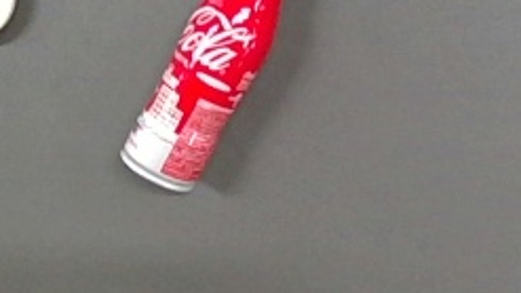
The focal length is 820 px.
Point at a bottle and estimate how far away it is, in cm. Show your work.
Pixel: (220, 55)
Opposite edges: (183, 29), (261, 68)
Apparent size = √((261 − 183)² + (68 − 29)²) = 87 px
Real size ≈ 5.4 cm
Distance from the camera = focal length × real size ÷ apparent size = 820 × 5.4 ÷ 87 = 50.9 cm
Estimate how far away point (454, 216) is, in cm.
55.8
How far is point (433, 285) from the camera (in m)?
0.569
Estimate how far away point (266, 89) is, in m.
0.551
